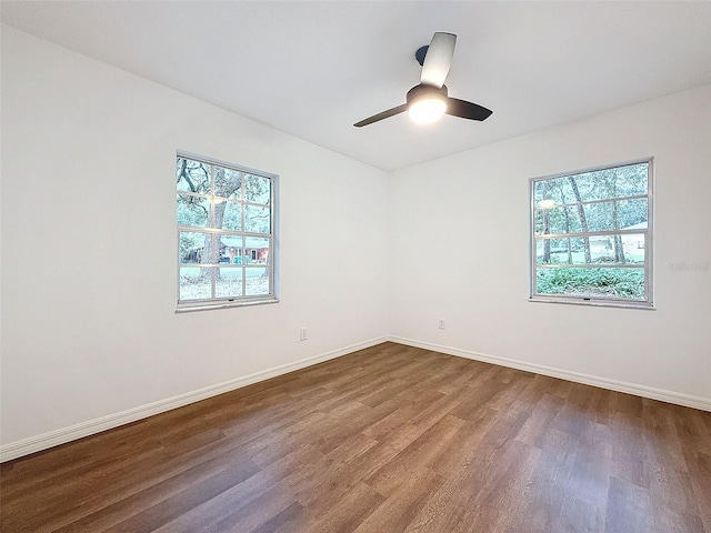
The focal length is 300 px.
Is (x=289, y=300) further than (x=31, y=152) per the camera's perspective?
Yes

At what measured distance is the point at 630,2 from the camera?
1650mm

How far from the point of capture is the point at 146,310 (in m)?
2.34

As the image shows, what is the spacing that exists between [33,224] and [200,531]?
2035 mm

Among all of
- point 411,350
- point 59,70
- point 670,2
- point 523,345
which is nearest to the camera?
point 670,2

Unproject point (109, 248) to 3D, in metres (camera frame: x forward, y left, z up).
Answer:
(2.18, 1.77, 0.13)

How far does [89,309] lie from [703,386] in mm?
4710

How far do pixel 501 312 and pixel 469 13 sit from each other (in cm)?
288

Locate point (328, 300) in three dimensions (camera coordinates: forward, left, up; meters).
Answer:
(3.76, 0.34, -0.42)

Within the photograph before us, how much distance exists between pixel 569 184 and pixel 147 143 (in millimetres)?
3942

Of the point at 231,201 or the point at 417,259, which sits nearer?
the point at 231,201

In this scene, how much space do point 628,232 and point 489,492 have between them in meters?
2.69

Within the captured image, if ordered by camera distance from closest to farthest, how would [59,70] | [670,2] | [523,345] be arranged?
[670,2]
[59,70]
[523,345]

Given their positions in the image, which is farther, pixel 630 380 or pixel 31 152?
pixel 630 380

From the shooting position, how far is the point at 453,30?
185cm

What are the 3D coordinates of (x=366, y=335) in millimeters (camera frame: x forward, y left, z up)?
(4277, -149, -980)

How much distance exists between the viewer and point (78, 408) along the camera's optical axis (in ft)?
6.73

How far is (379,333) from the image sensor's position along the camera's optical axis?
14.7 ft

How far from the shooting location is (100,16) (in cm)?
175

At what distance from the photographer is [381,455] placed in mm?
1855

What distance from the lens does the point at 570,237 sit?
3.17 meters

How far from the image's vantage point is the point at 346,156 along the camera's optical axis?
3.97 metres

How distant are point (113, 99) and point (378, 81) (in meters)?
1.95
